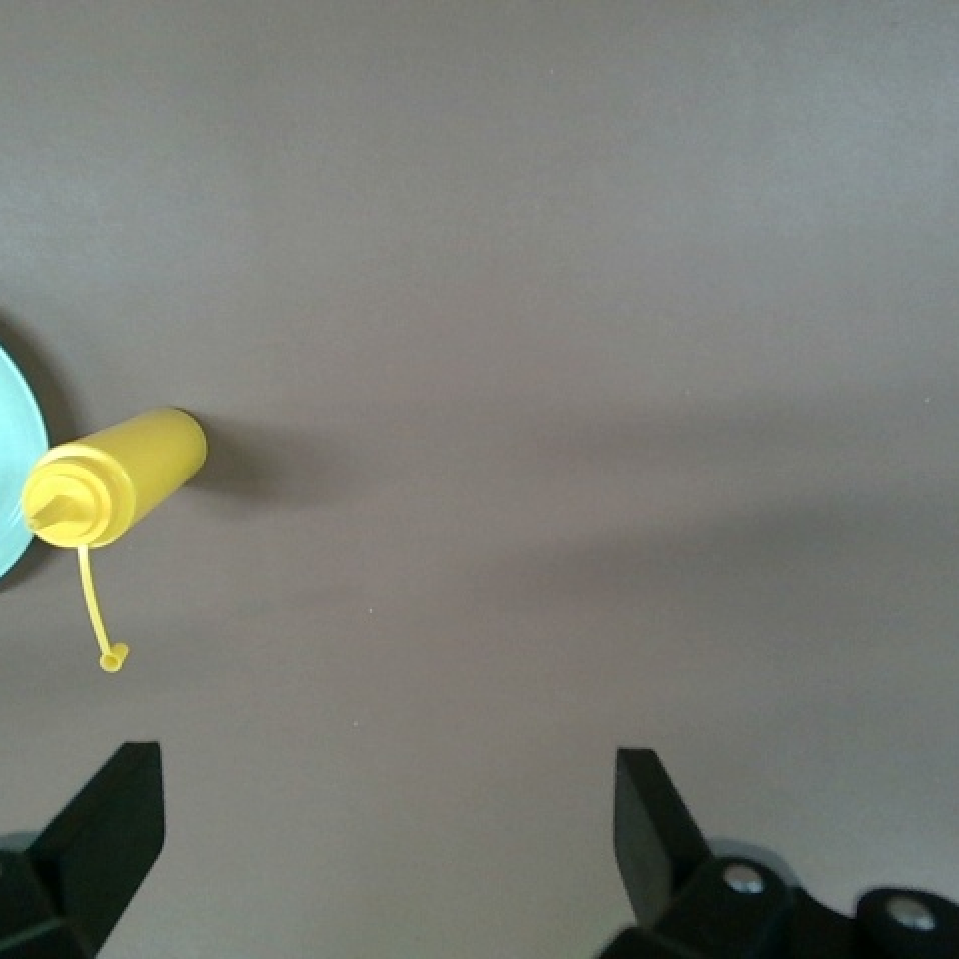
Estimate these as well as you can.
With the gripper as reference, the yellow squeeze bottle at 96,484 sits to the left.
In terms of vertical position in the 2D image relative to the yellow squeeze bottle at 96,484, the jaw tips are further down.
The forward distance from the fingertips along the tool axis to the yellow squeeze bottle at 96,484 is 0.165m.
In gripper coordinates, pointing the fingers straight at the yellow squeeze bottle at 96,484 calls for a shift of 0.134m to the left and 0.040m up.
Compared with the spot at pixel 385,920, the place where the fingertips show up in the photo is higher.
